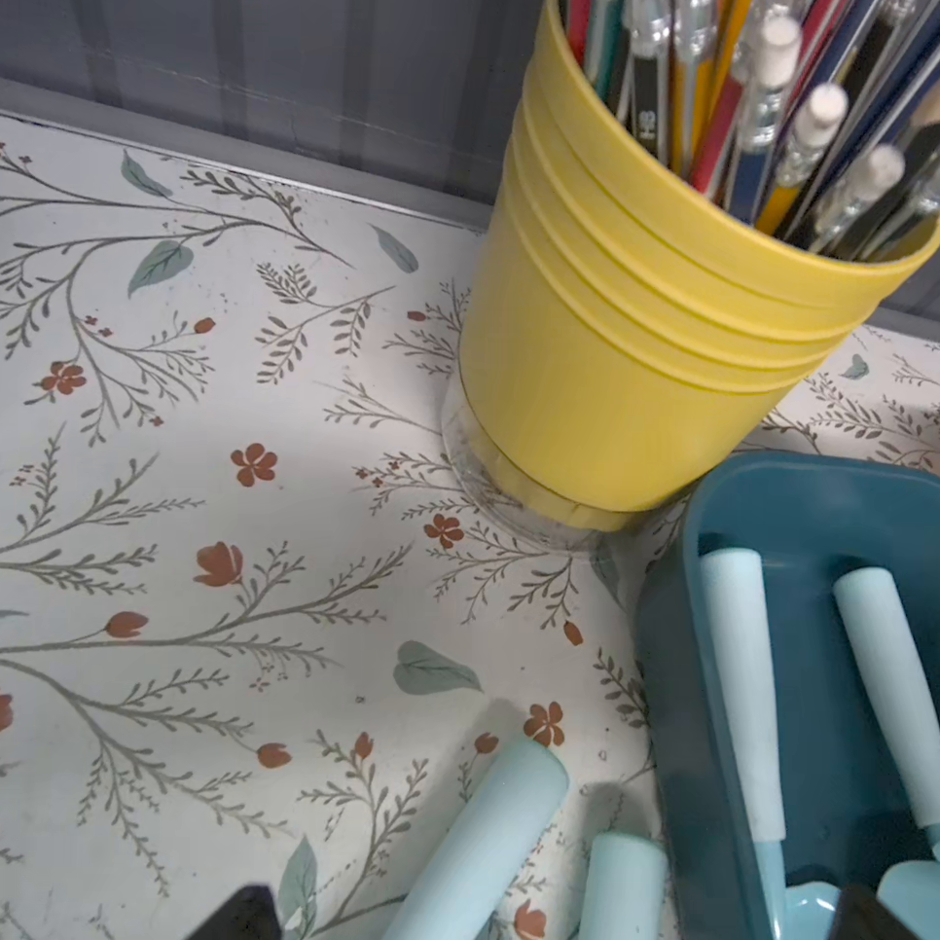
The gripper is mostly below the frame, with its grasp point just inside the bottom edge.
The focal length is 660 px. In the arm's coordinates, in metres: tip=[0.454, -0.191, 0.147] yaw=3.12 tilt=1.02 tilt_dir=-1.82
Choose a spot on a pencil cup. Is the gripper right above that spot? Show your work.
Pencil cup: at (650, 322)
Going straight down, the gripper lands at: (416, 930)
Offset right in the image ≈ 0.026 m
Offset up in the image ≈ 0.122 m
Image right, in the arm's axes = (cos(yaw), sin(yaw)) = (cos(3.12), sin(3.12)) = (-1.000, 0.022)
Image up, in the arm's axes = (-sin(yaw), cos(yaw)) = (-0.022, -1.000)
Move = offset right · image right + offset up · image up = 0.026 · (-1.000, 0.022) + 0.122 · (-0.022, -1.000) = (-0.029, -0.121) m
New position = tip + move = (0.454, -0.191) + (-0.029, -0.121) = (0.425, -0.312) m
Distance to move = √((-0.029)² + (-0.121)²) = 0.124 m
Lined up (within 0.02 m)? 0.124 ≥ 0.02, so no
